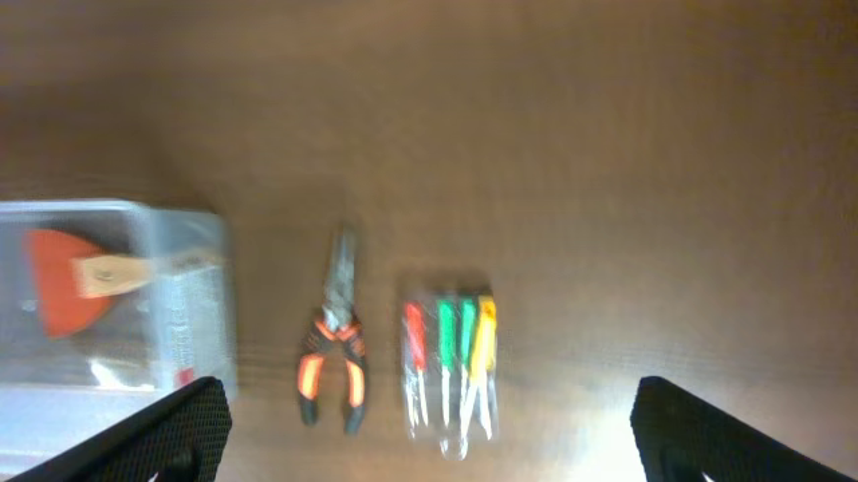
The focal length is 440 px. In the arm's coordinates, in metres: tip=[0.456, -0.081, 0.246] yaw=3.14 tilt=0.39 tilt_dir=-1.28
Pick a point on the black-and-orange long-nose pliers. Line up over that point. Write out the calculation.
Black-and-orange long-nose pliers: at (335, 327)
Spot straight below the gripper: (464, 266)
Error right in the picture ≈ -0.104 m
Error up in the picture ≈ -0.052 m
Picture right, in the arm's axes = (cos(yaw), sin(yaw)) = (cos(3.14), sin(3.14)) = (-1.000, 0.002)
Picture up, in the arm's axes = (-sin(yaw), cos(yaw)) = (-0.002, -1.000)
Move = error right * picture right + error up * picture up = -0.104 * (-1.000, 0.002) + (-0.052) * (-0.002, -1.000) = (0.104, 0.052) m
Target = tip + move = (0.456, -0.081) + (0.104, 0.052) = (0.560, -0.029) m
Distance to move = sqrt(0.104^2 + 0.052^2) = 0.116 m
Lined up already (within 0.02 m)? 0.116 >= 0.02, so no
